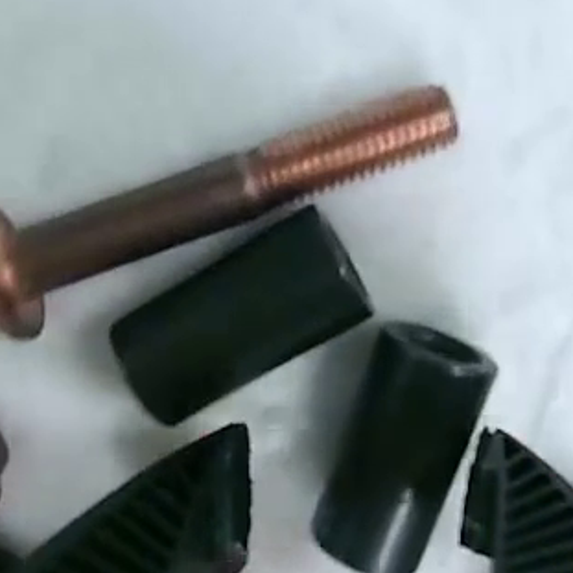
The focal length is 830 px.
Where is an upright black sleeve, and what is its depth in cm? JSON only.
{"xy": [402, 452], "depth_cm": 11.7}
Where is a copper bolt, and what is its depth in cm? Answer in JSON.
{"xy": [190, 210], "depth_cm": 11.4}
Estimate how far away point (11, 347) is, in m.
0.13
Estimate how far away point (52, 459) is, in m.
0.14
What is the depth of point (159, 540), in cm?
10.2
